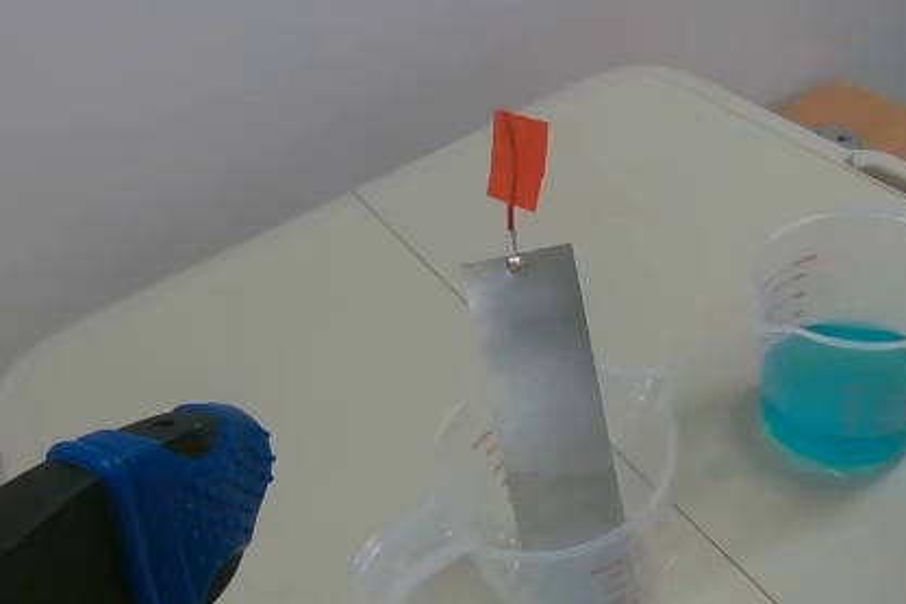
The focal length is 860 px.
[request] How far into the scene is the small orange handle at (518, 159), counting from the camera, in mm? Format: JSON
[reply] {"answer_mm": 311}
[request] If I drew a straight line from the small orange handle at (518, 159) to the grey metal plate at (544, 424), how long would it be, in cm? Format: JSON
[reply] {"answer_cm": 10.4}
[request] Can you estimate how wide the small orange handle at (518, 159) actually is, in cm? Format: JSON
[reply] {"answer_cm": 2.0}
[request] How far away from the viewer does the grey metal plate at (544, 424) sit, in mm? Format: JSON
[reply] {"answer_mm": 347}
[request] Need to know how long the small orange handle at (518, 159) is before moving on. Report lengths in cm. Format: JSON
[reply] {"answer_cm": 3.5}
